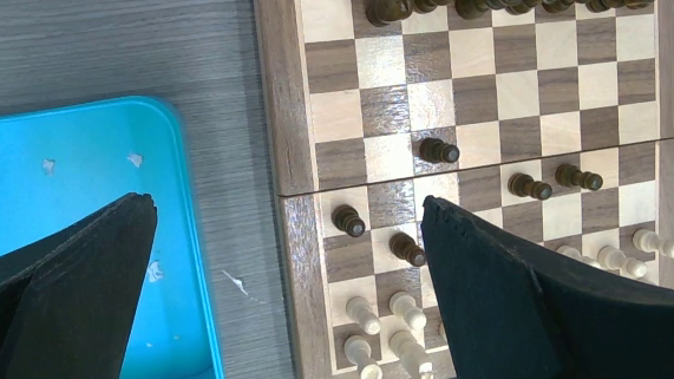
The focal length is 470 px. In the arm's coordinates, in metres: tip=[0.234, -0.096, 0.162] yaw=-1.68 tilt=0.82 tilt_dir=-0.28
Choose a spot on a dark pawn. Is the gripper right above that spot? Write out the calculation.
Dark pawn: pixel (347, 221)
Going straight down, the gripper lands at: (246, 160)
Offset right in the picture ≈ 0.053 m
Offset up in the picture ≈ -0.031 m
Picture right, in the arm's axes = (cos(yaw), sin(yaw)) = (cos(-1.68), sin(-1.68)) = (-0.109, -0.994)
Picture up, in the arm's axes = (-sin(yaw), cos(yaw)) = (0.994, -0.109)
Move = offset right × picture right + offset up × picture up = 0.053 × (-0.109, -0.994) + (-0.031) × (0.994, -0.109) = (-0.037, -0.049) m
New position = tip + move = (0.234, -0.096) + (-0.037, -0.049) = (0.197, -0.145) m
Length of the move = √((-0.037)² + (-0.049)²) = 0.061 m
Lined up (within 0.02 m)? 0.061 ≥ 0.02, so no
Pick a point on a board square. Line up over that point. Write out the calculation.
Board square: pixel (426, 50)
Going straight down, the gripper lands at: (246, 160)
Offset right in the picture ≈ 0.107 m
Offset up in the picture ≈ 0.068 m
Picture right, in the arm's axes = (cos(yaw), sin(yaw)) = (cos(-1.68), sin(-1.68)) = (-0.109, -0.994)
Picture up, in the arm's axes = (-sin(yaw), cos(yaw)) = (0.994, -0.109)
Move = offset right × picture right + offset up × picture up = 0.107 × (-0.109, -0.994) + 0.068 × (0.994, -0.109) = (0.056, -0.114) m
New position = tip + move = (0.234, -0.096) + (0.056, -0.114) = (0.290, -0.210) m
Length of the move = √(0.056² + (-0.114)²) = 0.127 m
Lined up to begin with (within 0.02 m)? 0.127 ≥ 0.02, so no
